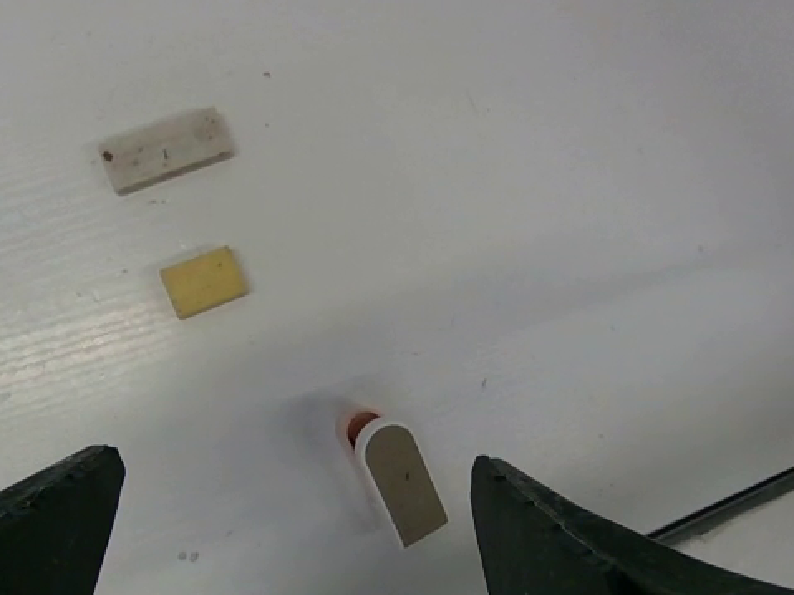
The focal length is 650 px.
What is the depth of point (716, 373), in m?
0.354
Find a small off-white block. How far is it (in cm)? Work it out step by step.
Location: (183, 143)
Endpoints: (107, 169), (227, 127)
Span in the image = sqrt((227 - 107)**2 + (169 - 127)**2) = 127 px
Real span ~ 5.6 cm
Distance from the camera = focal length * real span / span in the image = 650 * 5.6 / 127 = 28.7 cm
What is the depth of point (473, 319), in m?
0.322
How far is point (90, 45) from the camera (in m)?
0.278
